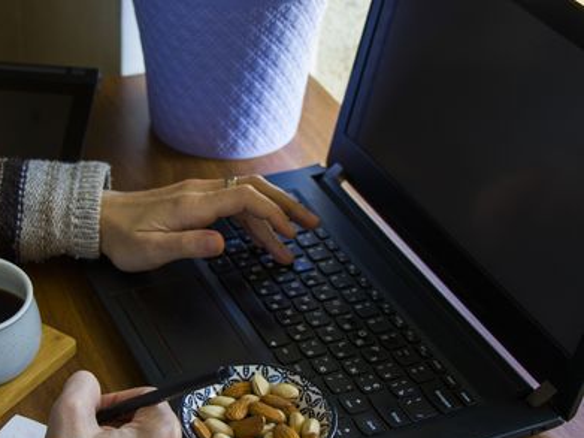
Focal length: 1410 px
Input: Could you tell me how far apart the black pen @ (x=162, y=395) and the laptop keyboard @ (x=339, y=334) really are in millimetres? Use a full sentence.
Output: The direct distance between the black pen @ (x=162, y=395) and the laptop keyboard @ (x=339, y=334) works out to 168 mm.
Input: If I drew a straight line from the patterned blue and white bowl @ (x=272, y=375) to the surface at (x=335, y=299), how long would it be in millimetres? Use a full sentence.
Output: Measured point to point, the patterned blue and white bowl @ (x=272, y=375) and the surface at (x=335, y=299) are 114 mm apart.
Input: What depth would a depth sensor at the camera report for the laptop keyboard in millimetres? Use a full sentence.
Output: From where the picture was taken, the laptop keyboard is about 998 mm away.
